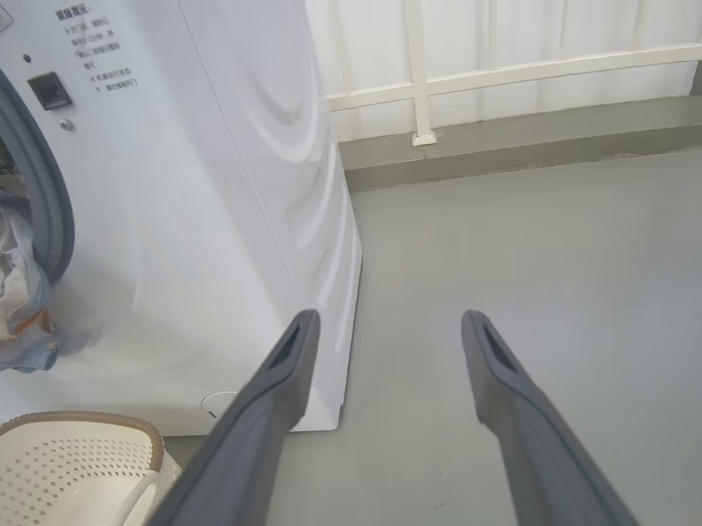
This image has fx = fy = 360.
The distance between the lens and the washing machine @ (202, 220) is 27.8 cm.
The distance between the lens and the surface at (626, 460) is 37.3 cm.
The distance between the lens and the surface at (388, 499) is 41.4 cm.
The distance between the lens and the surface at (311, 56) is 51.9 cm.
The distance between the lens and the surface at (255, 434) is 6.4 cm.
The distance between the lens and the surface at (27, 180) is 29.3 cm.
